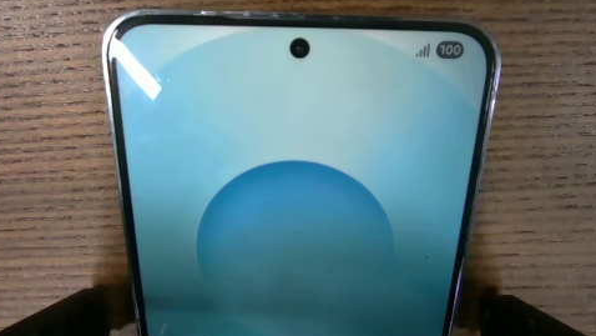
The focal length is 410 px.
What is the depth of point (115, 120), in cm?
7.8
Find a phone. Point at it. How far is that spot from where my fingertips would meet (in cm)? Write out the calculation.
Where the fingertips would meet: pixel (299, 313), depth ≈ 9.5 cm
Phone: pixel (301, 123), depth ≈ 7.8 cm
Ahead = object depth - fingertip depth = 7.8 - 9.5 = -1.7 cm
Right of the fingertips ≈ 0.0 cm
Down from the fingertips ≈ -4.3 cm
Total distance = √(ahead² + right² + down²) = √((-1.7)² + 0.0² + (-4.3)²) = 4.6 cm
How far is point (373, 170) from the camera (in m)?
0.081
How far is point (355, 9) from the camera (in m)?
0.078
